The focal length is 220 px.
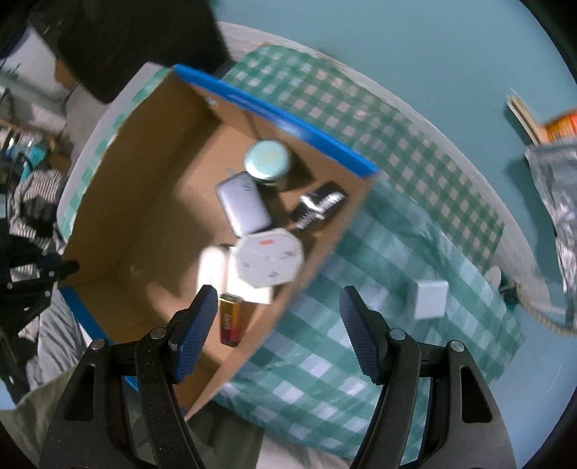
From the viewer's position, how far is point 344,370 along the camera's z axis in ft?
0.806

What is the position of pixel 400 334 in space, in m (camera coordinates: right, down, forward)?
(0.047, 0.039, 0.071)

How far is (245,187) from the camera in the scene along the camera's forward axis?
0.225 m

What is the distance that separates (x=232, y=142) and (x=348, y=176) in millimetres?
163

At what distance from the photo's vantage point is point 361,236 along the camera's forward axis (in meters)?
0.251

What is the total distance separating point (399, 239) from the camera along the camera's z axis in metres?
0.246

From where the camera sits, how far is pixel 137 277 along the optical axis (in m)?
0.272

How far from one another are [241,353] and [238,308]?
6.5cm

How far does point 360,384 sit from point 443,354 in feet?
0.813

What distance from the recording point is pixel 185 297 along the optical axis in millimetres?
266

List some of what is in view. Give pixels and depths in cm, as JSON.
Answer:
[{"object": "round tin", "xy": [268, 159], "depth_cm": 19.9}, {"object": "octagonal white case", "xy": [269, 258], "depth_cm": 20.8}, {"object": "cardboard box", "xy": [137, 202], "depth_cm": 25.4}, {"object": "red-gold lighter", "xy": [230, 319], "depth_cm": 23.8}, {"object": "grey power adapter", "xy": [243, 204], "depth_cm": 22.5}, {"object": "small white square block", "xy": [429, 299], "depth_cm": 21.5}]

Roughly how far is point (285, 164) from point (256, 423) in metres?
0.361

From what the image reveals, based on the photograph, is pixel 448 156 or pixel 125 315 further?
pixel 448 156

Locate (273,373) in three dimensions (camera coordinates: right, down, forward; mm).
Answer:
(-8, 187, 253)

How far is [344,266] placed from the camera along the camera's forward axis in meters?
0.252

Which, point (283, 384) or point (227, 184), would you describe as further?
point (283, 384)

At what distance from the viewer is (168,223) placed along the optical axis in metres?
0.270
